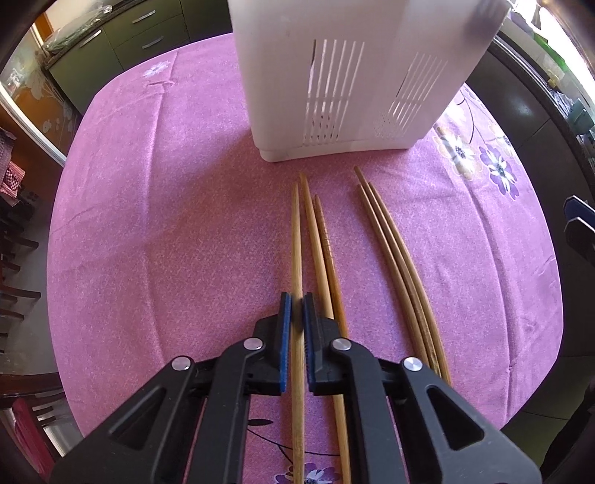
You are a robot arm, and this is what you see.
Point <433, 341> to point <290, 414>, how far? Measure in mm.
105 millimetres

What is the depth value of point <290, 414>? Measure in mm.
114 millimetres

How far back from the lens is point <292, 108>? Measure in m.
0.107 metres

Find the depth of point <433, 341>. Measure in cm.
12.5 centimetres

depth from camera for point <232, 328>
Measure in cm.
12.7 centimetres

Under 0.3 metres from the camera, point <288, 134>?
yep

